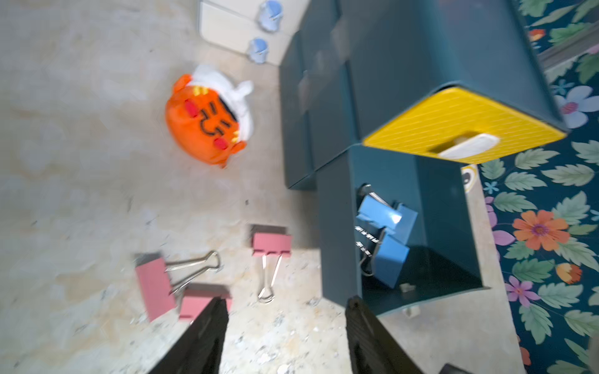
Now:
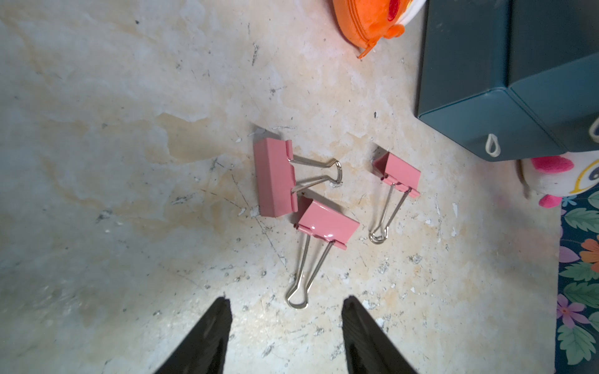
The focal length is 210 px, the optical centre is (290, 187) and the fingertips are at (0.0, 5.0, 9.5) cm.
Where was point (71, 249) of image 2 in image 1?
out of view
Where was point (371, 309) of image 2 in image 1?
[271, 360]
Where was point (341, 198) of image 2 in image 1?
[225, 278]
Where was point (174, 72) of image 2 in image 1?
[65, 243]
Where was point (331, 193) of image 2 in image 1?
[214, 277]
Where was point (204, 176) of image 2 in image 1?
[97, 305]
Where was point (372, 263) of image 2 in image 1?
[266, 321]
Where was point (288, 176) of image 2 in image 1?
[165, 283]
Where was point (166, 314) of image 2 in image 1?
out of view
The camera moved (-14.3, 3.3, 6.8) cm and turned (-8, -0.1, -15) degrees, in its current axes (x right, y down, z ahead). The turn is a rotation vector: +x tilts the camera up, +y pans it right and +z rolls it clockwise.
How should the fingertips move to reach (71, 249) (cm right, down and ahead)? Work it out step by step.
Same point in image 1: out of view, so can't triangulate
Estimated depth ≈ 10.9 cm
Right of the camera ≈ -11.5 cm
Down from the camera ≈ 3.0 cm
From the fingertips = (right, down, depth) − fingertips = (-11.5, 3.0, 10.9) − (0.0, 5.0, 9.5) = (-11.5, -2.0, 1.4) cm
Between the fingers? no
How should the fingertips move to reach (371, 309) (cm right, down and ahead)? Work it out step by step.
Same point in image 1: (271, 360)
Lens distortion: small
With the camera's turn undone = (271, 360) rotated by (8, 0.1, 15) degrees = (237, 306)
Disparity in x = 237 − 371 = -134 px
Pixels from centre = 237 − 290 = -53 px
Depth = (focal length × move right − pixels from centre × move ahead) / disparity = (210 × (-14.3) − (-53) × 6.8) / (-134) = (-3003 − (-360.4)) / (-134) = -2642.6 / (-134) = 19.7 cm
Right of the camera ≈ 7.6 cm
Down from the camera ≈ 10.8 cm
From the fingertips = (right, down, depth) − fingertips = (7.6, 10.8, 19.7) − (0.0, 5.0, 9.5) = (7.6, 5.8, 10.2) cm
Between the fingers? no
